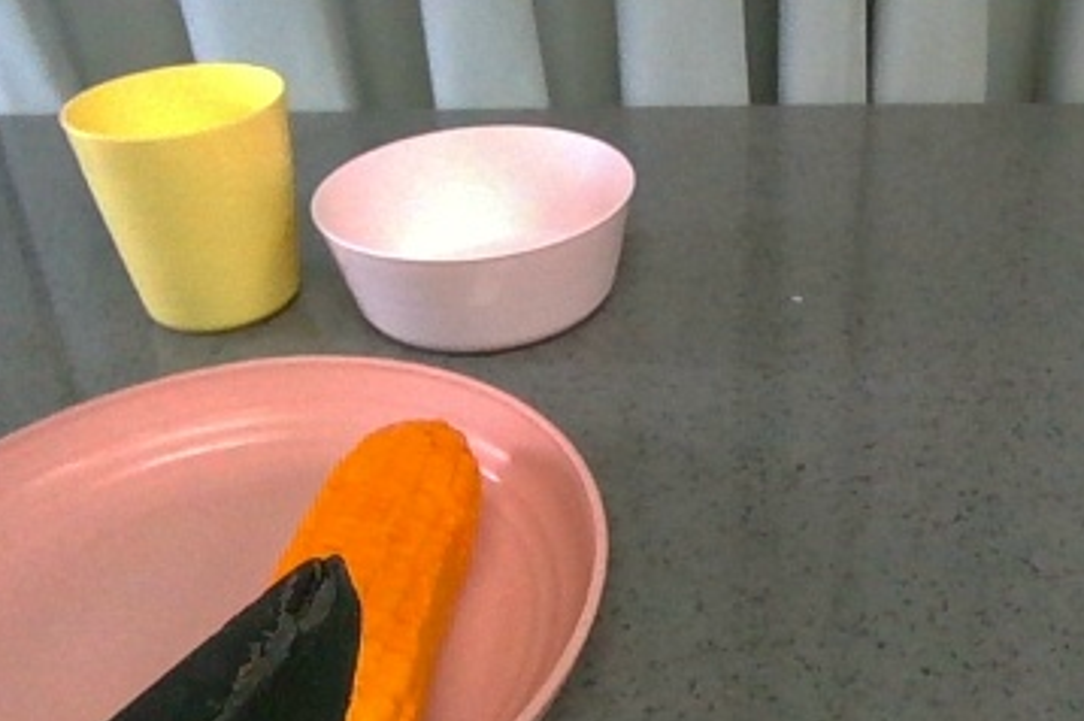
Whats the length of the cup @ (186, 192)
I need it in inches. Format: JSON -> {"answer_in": 4.0}
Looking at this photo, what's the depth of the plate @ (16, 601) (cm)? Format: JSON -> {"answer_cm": 32.2}
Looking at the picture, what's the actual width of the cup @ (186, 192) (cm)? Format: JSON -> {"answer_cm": 6.8}
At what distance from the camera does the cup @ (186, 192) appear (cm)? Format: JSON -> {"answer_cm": 41.5}
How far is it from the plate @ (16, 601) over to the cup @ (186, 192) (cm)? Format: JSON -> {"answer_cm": 15.1}
